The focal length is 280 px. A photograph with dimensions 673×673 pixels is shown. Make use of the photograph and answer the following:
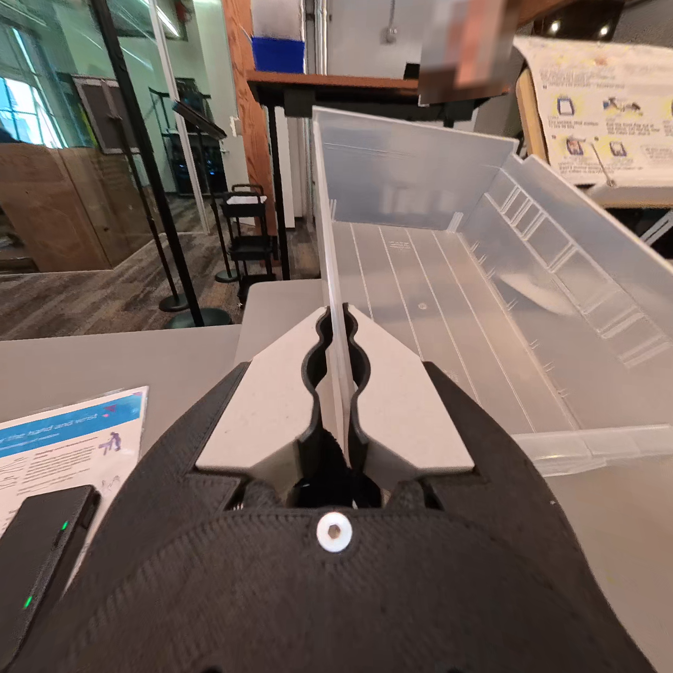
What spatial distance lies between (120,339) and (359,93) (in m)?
1.448

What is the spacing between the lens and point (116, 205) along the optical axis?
2783 mm

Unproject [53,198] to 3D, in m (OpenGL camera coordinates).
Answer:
(-2.220, 1.081, -2.218)

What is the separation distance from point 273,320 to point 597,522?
0.384m

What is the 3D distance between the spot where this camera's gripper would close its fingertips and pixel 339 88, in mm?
1513

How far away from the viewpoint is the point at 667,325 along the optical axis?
0.551 ft

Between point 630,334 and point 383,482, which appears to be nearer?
point 383,482

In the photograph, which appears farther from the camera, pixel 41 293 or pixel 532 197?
pixel 41 293

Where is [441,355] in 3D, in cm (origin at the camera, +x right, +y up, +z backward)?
(8.7, -1.6, -23.5)

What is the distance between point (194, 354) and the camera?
1.582 feet

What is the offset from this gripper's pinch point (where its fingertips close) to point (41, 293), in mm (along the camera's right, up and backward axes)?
(-2298, 321, -2045)

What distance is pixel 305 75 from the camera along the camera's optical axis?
1156mm

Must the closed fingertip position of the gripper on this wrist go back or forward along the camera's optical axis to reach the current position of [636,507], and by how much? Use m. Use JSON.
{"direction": "forward", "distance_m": 0.052}

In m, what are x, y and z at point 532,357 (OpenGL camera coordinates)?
(0.171, -0.018, -0.247)

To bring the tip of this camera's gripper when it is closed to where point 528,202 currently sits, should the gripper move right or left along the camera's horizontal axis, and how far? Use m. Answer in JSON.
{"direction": "right", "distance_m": 0.181}

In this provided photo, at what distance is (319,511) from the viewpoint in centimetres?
5.2

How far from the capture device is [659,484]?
0.219 m

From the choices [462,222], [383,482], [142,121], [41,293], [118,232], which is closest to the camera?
[383,482]

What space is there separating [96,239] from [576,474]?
10.806 feet

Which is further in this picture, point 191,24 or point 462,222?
point 191,24

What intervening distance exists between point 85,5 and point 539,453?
574.1 centimetres

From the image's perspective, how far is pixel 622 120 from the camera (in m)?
0.408

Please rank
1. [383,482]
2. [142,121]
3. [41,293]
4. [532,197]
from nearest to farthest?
[383,482]
[532,197]
[142,121]
[41,293]

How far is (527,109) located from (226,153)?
4366mm

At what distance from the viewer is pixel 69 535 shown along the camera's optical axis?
24.1 cm

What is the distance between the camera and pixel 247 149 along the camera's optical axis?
2.175m

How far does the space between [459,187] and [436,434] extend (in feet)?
1.074
